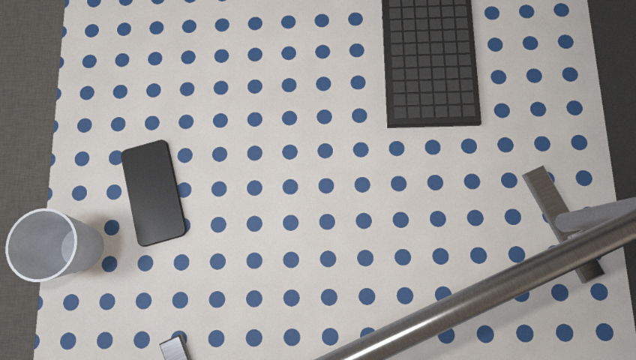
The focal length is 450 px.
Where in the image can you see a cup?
(52, 245)

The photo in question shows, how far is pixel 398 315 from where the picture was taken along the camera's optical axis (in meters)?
0.599

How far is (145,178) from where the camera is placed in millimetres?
640

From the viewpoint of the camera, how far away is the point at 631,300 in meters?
0.588

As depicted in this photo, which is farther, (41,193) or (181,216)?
(41,193)

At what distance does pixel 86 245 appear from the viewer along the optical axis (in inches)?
22.59

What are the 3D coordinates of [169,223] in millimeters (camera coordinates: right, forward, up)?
(-207, 627, -61)

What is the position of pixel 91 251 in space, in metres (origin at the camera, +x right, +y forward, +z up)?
(-0.296, 0.590, -0.094)

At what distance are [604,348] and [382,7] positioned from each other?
0.555 m

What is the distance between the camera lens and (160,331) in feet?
1.997

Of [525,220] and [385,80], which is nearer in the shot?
[525,220]

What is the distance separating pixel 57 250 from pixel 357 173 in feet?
1.407

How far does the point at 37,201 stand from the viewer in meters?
1.633

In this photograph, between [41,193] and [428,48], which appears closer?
[428,48]

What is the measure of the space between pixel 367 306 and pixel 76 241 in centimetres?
37.4

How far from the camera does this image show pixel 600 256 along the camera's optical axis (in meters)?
0.379

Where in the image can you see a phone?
[153, 193]

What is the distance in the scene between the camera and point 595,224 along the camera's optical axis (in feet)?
1.688

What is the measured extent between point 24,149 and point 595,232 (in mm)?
1853
